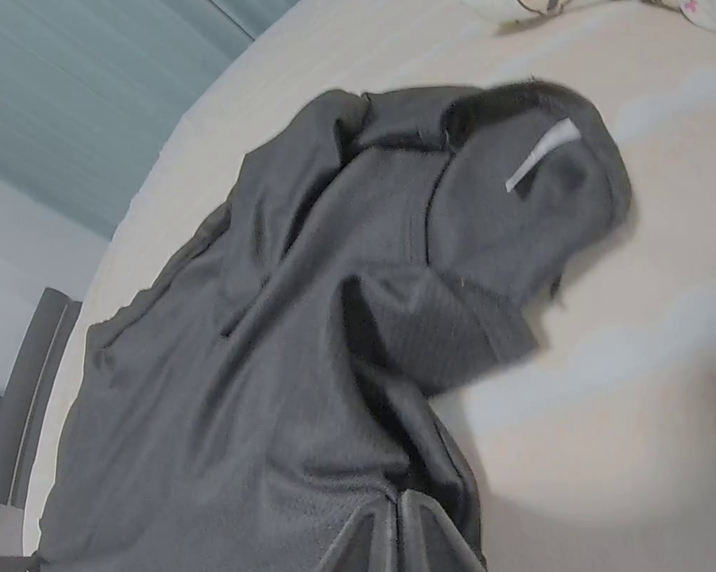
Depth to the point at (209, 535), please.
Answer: Looks like 13.5 centimetres.
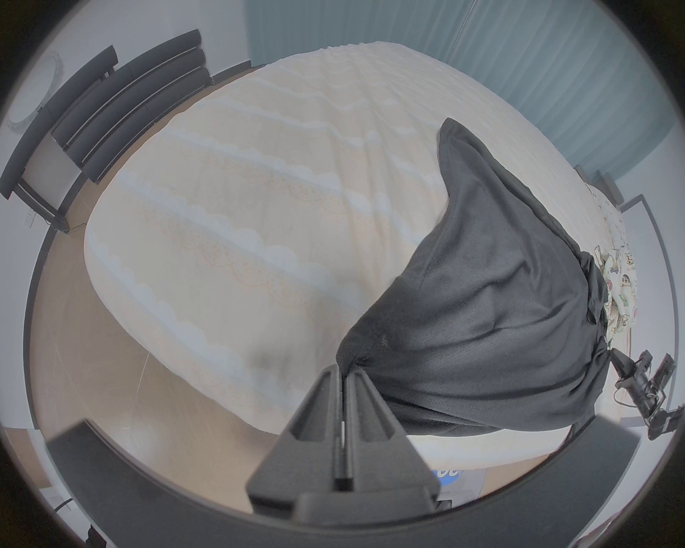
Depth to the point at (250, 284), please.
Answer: Looks like 11.4 centimetres.
